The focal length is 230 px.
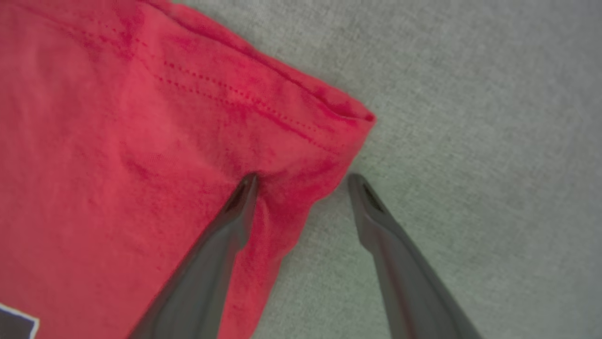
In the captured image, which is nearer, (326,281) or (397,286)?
(397,286)

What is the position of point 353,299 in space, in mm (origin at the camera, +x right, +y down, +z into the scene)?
(26, 65, 111)

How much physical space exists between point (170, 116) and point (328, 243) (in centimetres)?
8.1

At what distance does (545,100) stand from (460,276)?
0.092m

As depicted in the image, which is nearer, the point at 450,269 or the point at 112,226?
the point at 112,226

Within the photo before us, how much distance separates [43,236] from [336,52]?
140 mm

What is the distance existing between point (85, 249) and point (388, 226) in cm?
12.2

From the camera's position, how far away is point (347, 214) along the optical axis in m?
0.099

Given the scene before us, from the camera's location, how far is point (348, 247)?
0.103 metres

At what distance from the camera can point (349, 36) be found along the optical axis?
0.272 ft

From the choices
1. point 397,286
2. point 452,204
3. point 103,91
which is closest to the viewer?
point 397,286

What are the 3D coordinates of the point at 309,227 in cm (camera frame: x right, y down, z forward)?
(0.4, 2.6, 9.9)

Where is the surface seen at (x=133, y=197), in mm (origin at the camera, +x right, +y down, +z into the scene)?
(-67, 12, 91)

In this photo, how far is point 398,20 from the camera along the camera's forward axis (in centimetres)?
8.4

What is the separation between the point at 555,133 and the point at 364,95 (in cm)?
9.8

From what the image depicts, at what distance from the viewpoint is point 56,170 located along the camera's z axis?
86 millimetres

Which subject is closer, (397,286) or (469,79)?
(397,286)

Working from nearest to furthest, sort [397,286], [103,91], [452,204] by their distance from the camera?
[397,286], [103,91], [452,204]

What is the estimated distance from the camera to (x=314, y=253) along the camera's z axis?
0.336ft

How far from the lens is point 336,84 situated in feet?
0.280

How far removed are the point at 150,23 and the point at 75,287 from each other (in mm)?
117

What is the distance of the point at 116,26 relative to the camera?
0.076 m

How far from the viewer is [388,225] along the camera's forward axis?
0.071 m
